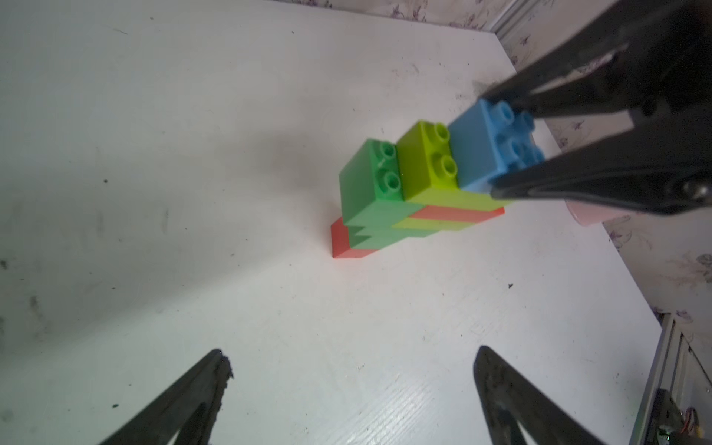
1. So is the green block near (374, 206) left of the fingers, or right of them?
right
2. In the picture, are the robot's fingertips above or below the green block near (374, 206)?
below
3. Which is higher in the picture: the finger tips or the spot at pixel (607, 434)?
the finger tips
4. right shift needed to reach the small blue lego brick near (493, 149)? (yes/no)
yes
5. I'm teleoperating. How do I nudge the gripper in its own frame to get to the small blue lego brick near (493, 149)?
5.9 cm to the right; 6.5 cm up; 4.4 cm forward
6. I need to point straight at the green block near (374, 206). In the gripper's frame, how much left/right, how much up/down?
1.1 cm to the right; 3.6 cm up
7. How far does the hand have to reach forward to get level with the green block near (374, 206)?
approx. 5.4 cm
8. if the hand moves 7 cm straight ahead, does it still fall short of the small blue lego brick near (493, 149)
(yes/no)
no
